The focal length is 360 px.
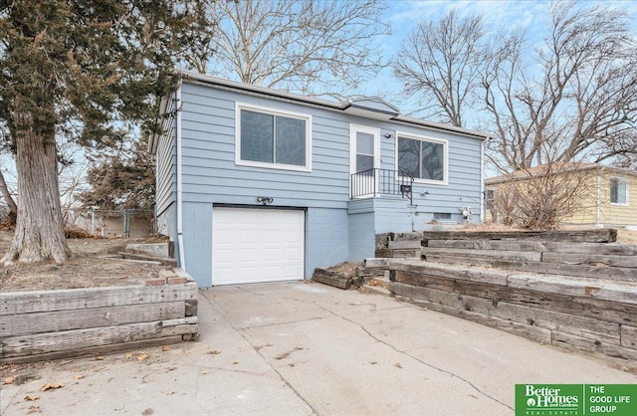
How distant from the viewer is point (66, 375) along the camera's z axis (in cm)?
298

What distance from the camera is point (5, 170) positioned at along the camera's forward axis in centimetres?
1230

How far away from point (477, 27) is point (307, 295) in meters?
19.4

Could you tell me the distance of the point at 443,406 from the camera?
8.23 feet

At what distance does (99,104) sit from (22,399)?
3.11 m

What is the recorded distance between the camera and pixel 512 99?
791 inches

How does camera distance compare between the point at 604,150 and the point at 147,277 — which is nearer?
the point at 147,277

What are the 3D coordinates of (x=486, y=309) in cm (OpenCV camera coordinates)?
(210, 126, 447)

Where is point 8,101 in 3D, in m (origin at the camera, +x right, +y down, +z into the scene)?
(-4.00, -1.38, 4.61)

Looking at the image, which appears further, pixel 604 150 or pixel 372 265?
pixel 604 150

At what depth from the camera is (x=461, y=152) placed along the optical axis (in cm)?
1076

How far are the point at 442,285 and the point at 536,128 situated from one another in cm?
1601

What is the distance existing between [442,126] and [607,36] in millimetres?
12090

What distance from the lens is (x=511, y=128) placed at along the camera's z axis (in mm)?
20078

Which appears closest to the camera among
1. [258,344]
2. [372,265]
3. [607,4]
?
[258,344]

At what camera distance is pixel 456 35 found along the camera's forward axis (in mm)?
20359

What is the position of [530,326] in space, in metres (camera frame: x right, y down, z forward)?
(2.35, 1.31, 3.95)

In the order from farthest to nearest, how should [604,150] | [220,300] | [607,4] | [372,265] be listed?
[604,150] → [607,4] → [372,265] → [220,300]

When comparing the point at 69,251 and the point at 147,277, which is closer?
the point at 147,277

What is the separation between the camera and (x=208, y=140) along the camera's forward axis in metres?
7.36

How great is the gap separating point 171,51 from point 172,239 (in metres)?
3.87

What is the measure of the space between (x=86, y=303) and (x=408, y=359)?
3.12 meters

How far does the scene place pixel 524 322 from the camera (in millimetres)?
4031
